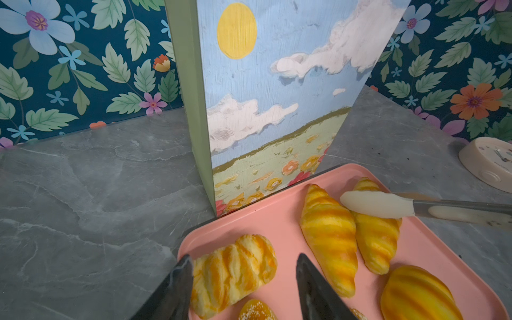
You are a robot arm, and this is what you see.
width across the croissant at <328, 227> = 6.9 centimetres
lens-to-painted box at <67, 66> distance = 33.7 centimetres
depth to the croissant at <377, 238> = 25.6 centimetres
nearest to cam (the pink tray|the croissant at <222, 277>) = the croissant
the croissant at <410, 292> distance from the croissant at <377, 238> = 6.1 centimetres
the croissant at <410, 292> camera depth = 21.4 centimetres
